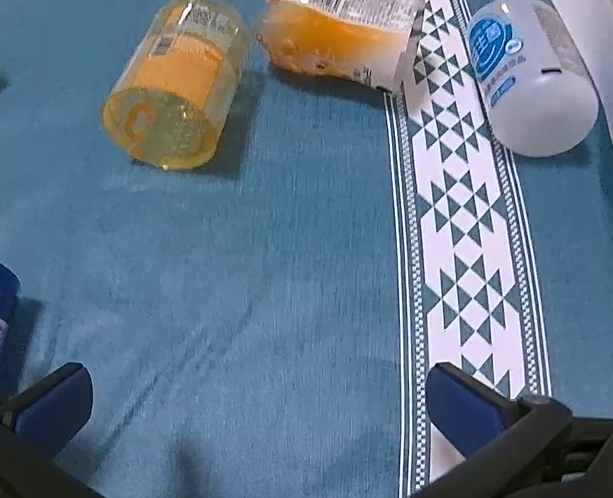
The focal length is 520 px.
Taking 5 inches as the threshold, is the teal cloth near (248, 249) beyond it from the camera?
yep
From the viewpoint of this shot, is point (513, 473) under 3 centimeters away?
nope
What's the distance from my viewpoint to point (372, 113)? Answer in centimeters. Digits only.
28.6
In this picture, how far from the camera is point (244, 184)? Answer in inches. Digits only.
10.5
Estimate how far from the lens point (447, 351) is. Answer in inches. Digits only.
8.9
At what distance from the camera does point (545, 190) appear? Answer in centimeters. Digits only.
26.2
